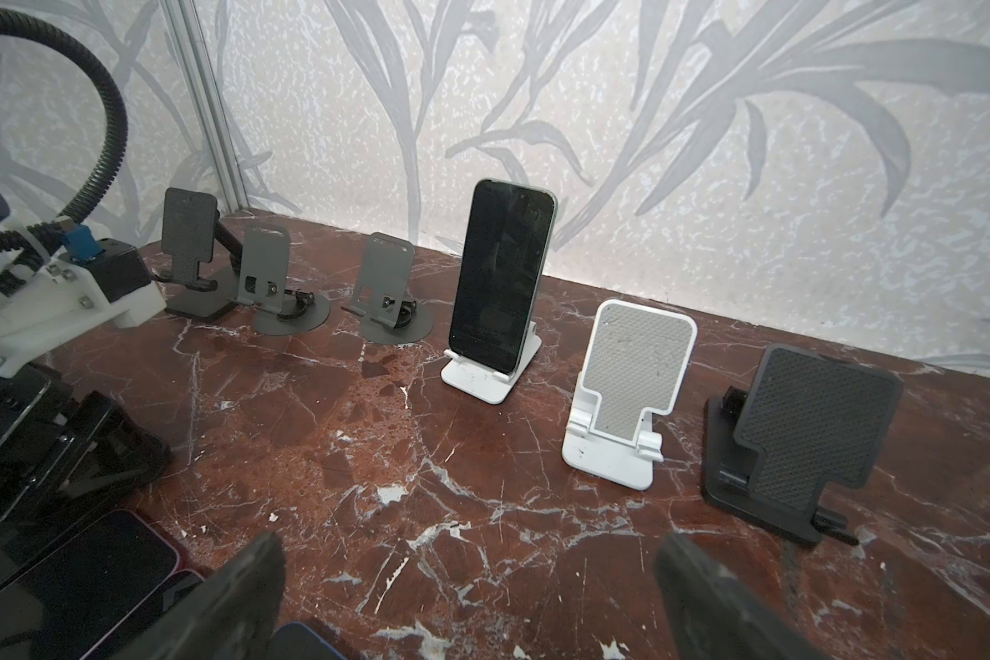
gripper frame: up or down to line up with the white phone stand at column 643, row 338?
Down
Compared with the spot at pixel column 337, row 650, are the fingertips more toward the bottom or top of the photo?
Top
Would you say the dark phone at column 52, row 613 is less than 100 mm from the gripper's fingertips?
No
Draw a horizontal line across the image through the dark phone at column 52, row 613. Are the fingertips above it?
Yes
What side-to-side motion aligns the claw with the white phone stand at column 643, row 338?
Right 123 mm
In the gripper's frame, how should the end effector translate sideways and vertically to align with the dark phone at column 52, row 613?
Left 224 mm / down 126 mm
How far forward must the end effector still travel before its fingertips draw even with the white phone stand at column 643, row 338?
175 mm
